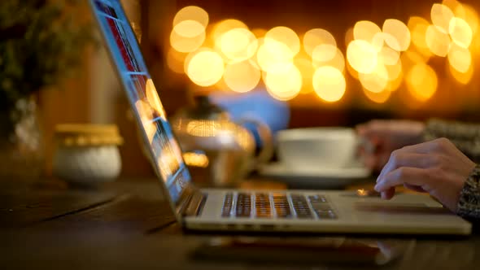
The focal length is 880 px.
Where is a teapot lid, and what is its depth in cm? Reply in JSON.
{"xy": [204, 110], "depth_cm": 123.1}
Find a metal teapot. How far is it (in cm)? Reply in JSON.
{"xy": [220, 143], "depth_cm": 120.4}
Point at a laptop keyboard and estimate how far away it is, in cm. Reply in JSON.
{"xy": [277, 206], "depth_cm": 86.8}
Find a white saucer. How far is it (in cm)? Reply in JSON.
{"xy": [316, 176], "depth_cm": 120.5}
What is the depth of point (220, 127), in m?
1.22
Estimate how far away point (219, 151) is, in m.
1.21
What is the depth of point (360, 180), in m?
1.23
